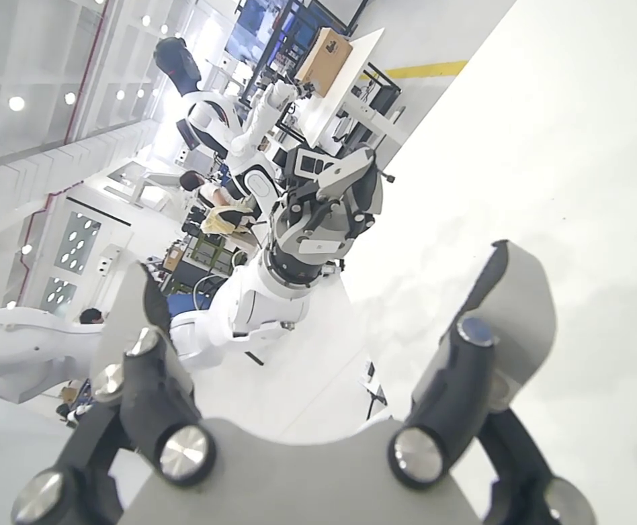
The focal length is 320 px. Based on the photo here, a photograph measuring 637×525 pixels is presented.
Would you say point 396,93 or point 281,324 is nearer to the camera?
point 281,324

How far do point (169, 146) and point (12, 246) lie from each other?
294.7 centimetres

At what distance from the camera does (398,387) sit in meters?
0.370

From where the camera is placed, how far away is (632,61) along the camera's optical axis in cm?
29.5

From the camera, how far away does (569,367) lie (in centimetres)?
24.3

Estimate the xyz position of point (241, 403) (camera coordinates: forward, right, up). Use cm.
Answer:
(263.6, -63.5, -119.9)

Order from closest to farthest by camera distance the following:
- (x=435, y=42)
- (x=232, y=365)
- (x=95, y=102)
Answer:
(x=435, y=42) → (x=232, y=365) → (x=95, y=102)

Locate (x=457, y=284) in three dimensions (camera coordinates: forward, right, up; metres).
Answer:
(0.363, 0.168, -0.024)

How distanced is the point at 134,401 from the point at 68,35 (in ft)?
19.458

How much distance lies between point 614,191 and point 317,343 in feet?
5.802

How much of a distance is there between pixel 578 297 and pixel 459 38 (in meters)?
2.294

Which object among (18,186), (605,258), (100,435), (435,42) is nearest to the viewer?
(100,435)

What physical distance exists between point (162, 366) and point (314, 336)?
1.955 meters

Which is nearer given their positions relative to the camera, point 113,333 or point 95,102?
point 113,333

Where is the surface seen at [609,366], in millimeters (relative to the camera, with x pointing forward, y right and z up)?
(224, 210, -74)

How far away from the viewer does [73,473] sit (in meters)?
0.069

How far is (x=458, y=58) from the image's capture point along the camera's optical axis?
1810 millimetres

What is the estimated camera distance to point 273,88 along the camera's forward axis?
4.336 ft

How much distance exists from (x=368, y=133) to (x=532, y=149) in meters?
2.456

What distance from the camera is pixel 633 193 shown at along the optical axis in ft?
0.828

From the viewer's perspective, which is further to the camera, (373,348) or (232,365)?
(232,365)

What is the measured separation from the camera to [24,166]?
3.890 meters

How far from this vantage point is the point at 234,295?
1.246ft
